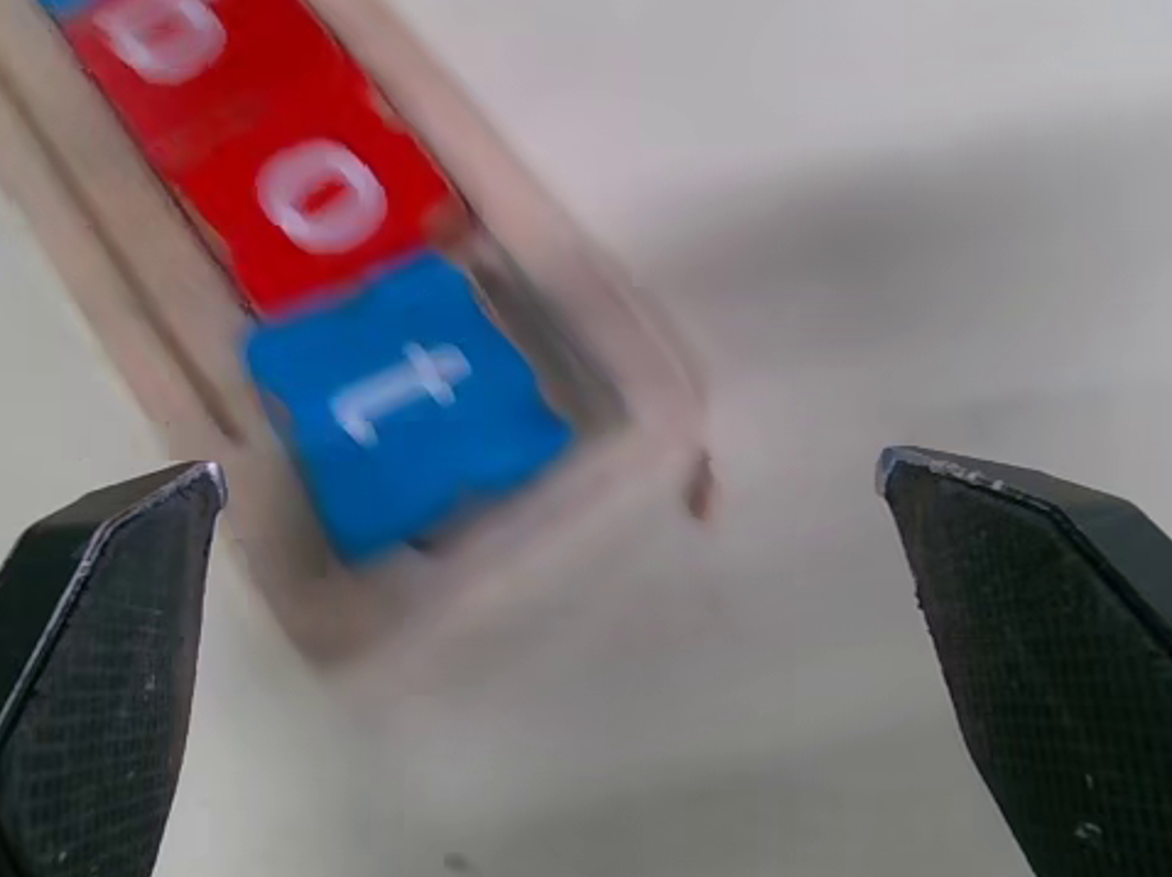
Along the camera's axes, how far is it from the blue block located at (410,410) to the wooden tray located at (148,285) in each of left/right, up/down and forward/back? 1.5 inches left; 0.7 inches up; 0.5 inches forward
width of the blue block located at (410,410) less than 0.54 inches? no
